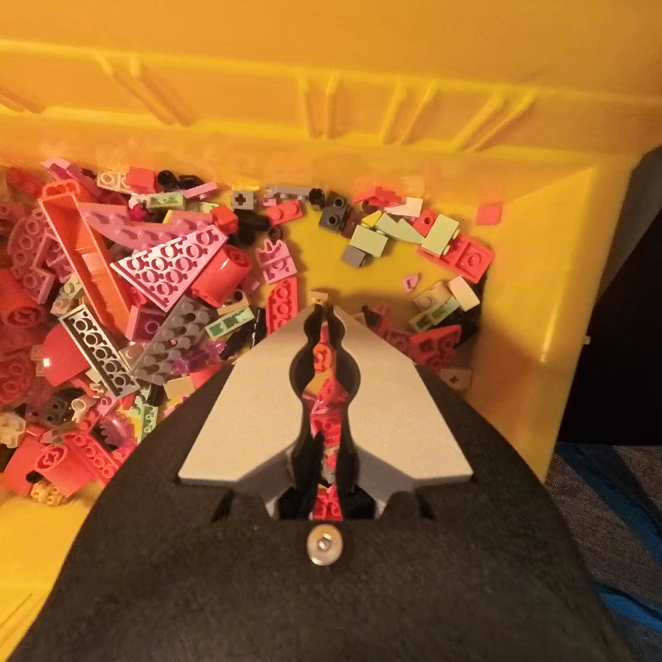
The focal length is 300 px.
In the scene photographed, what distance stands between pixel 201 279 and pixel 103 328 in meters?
0.057

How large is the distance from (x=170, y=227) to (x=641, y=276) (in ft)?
1.003

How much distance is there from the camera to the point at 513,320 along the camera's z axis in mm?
134

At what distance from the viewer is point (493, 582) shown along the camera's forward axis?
0.045m

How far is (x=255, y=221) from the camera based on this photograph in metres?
0.143

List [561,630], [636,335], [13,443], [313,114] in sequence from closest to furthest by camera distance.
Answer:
1. [561,630]
2. [313,114]
3. [13,443]
4. [636,335]

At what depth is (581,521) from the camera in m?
0.973

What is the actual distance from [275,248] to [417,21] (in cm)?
10.0

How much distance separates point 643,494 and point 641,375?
112.8cm

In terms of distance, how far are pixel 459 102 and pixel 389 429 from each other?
84mm

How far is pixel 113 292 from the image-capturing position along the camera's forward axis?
14.5 centimetres

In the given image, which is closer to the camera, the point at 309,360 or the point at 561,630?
the point at 561,630

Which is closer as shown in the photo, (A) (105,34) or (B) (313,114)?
(A) (105,34)

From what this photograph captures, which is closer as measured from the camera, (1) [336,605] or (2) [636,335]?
(1) [336,605]

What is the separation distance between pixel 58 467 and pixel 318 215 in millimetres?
194

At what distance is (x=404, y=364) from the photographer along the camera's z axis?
0.318 feet

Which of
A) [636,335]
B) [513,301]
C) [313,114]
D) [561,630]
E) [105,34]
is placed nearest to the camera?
[561,630]

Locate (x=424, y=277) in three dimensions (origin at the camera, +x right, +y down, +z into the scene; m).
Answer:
(0.048, -0.028, 0.155)

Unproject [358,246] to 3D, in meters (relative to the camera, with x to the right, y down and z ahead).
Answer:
(0.013, -0.041, 0.146)

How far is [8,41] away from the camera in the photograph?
6.8cm

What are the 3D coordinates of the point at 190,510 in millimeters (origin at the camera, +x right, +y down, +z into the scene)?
(-27, 35, 57)

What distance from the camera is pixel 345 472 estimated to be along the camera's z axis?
16.1 cm

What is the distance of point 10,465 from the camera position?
0.546 ft
